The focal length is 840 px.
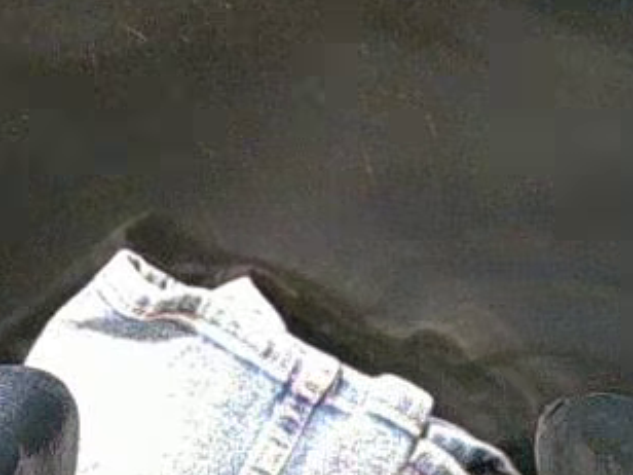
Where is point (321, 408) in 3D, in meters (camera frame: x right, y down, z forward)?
(0.002, 0.063, 0.312)

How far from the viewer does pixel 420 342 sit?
1.056ft

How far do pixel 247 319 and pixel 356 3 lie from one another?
137 mm

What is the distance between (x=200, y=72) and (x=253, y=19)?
2.7cm

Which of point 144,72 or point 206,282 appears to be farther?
point 206,282

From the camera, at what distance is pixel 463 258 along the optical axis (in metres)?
0.280

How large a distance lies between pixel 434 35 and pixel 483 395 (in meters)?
0.158

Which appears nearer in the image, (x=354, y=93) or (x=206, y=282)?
(x=354, y=93)

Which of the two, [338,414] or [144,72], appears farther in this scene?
[338,414]

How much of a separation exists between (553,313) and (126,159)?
0.147 metres

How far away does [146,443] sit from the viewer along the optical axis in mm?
282

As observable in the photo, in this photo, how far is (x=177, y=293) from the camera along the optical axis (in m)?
0.305

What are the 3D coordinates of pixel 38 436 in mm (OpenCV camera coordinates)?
(-27, 19, 79)

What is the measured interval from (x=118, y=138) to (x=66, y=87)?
0.026m

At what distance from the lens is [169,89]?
251 mm

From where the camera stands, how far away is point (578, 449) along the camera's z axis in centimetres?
9.5

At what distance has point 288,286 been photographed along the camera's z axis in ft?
1.055

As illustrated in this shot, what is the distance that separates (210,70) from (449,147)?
69mm

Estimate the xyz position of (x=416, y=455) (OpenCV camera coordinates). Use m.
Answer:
(0.036, 0.078, 0.302)

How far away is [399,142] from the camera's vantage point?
24.3 cm

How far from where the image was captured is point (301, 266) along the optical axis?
0.315 meters
